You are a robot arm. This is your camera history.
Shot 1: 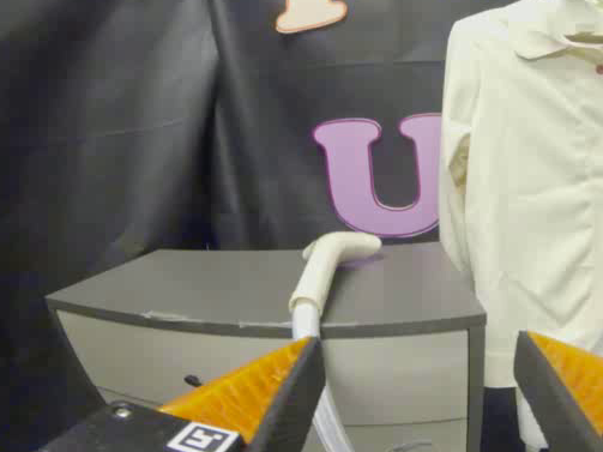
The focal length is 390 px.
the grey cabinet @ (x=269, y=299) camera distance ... 43cm
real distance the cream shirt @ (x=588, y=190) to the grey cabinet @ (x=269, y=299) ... 41cm
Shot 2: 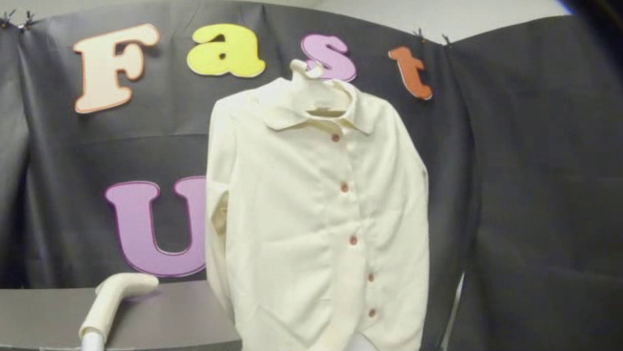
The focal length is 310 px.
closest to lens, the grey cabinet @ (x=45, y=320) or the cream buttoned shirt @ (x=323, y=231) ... the grey cabinet
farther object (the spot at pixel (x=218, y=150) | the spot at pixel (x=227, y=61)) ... the spot at pixel (x=227, y=61)
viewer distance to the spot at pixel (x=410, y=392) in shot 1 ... 34cm
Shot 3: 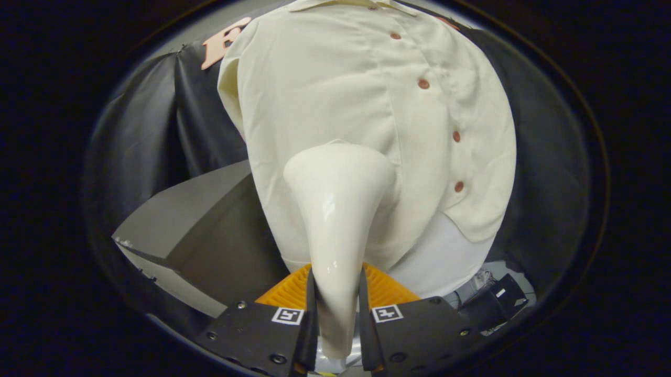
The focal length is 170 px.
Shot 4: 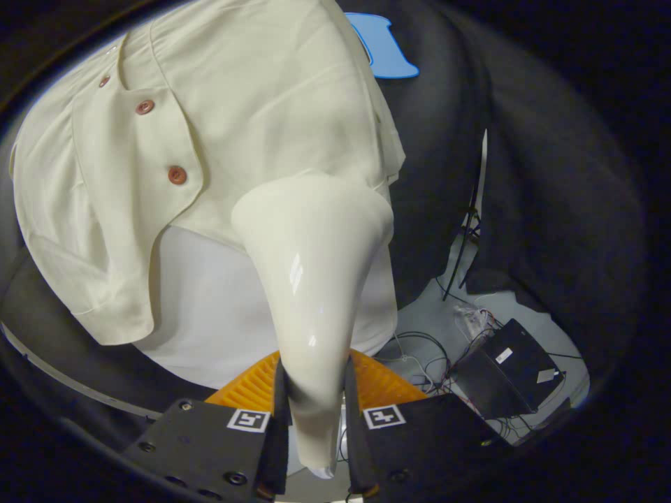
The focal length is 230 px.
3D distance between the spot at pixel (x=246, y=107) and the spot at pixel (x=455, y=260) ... 113cm
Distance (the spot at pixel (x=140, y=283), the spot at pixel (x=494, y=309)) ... 124cm
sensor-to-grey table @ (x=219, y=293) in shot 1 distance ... 46cm
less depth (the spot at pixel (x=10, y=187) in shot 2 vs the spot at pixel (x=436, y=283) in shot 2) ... the spot at pixel (x=10, y=187) in shot 2
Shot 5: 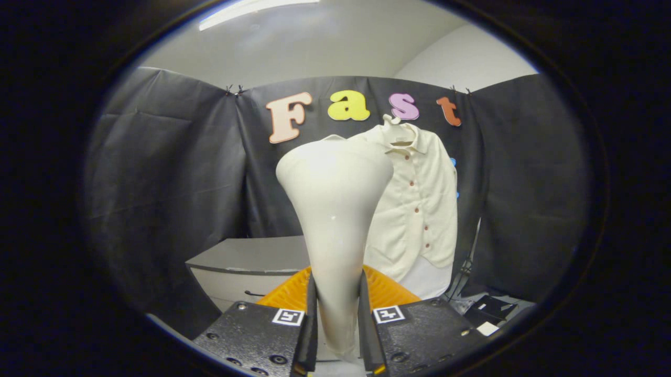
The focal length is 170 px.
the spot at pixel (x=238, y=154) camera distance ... 72cm
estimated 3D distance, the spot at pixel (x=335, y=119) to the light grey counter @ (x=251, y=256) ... 80cm
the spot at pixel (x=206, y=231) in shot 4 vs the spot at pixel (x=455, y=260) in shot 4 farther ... the spot at pixel (x=455, y=260) in shot 4
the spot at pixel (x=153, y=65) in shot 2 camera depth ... 76cm
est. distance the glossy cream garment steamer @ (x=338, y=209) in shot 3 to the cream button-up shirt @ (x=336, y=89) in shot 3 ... 13cm
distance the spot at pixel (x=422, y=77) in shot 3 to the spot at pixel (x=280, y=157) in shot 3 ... 18cm
